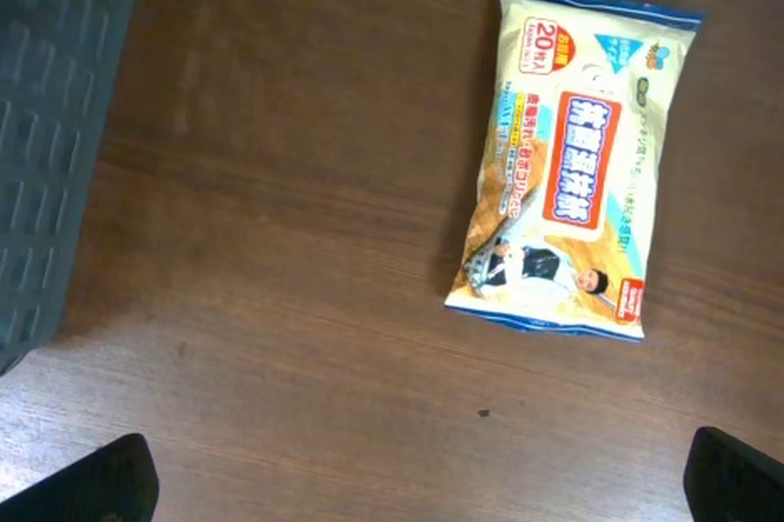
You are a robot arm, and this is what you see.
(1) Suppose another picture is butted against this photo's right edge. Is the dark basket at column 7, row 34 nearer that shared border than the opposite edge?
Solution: No.
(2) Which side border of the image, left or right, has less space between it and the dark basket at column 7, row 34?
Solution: Left.
